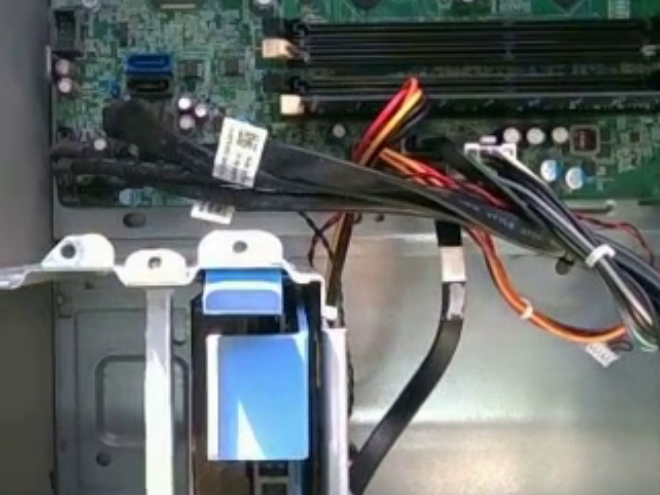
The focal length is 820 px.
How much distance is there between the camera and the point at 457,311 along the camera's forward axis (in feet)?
0.883

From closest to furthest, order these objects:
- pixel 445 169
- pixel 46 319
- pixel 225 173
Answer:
1. pixel 225 173
2. pixel 445 169
3. pixel 46 319

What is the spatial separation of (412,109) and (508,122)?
0.254 feet

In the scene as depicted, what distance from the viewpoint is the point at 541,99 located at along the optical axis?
303 millimetres

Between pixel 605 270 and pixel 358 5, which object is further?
pixel 358 5

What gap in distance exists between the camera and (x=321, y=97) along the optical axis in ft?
0.949

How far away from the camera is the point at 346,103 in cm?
29.2

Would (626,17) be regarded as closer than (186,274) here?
No

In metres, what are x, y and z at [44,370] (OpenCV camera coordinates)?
(-0.107, 0.046, 0.299)

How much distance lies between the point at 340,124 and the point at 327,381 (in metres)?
0.146

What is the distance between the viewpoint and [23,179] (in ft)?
0.856

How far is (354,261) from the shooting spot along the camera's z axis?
0.329 metres

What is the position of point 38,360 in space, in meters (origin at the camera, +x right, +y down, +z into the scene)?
(-0.106, 0.041, 0.289)

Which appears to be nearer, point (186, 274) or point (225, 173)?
point (186, 274)

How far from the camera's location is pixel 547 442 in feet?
1.109

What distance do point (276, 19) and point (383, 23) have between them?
1.70 inches

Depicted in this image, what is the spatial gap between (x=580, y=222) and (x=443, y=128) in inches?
2.91

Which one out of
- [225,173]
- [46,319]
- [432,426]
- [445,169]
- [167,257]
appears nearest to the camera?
[167,257]

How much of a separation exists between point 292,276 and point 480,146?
0.456ft

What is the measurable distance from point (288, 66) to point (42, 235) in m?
0.110

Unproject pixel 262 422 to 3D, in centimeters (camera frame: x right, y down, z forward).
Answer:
(-1.4, 3.7, 17.1)

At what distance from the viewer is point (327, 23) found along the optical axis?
0.305 metres

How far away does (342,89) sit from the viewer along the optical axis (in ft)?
0.981
